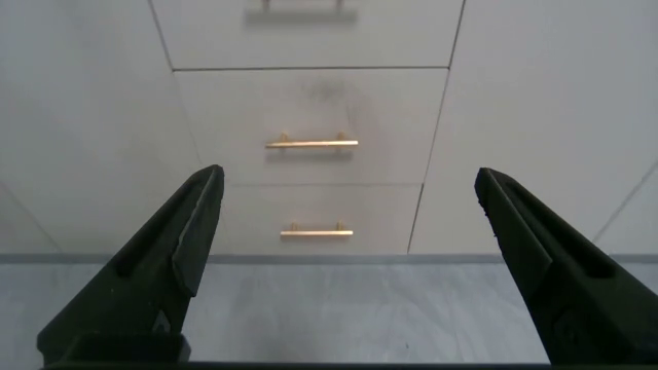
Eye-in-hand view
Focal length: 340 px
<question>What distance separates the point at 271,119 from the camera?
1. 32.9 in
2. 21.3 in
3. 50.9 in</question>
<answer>2.</answer>
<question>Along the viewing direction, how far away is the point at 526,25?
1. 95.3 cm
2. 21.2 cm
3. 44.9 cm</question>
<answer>3.</answer>
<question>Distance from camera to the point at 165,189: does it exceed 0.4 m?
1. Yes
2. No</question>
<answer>1.</answer>
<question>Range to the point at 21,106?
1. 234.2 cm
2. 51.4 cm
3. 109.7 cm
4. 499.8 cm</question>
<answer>2.</answer>
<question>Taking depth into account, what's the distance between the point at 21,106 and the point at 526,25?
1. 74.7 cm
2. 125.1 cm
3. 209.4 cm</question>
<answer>1.</answer>
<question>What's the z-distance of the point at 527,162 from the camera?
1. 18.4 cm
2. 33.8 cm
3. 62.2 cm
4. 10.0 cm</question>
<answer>3.</answer>
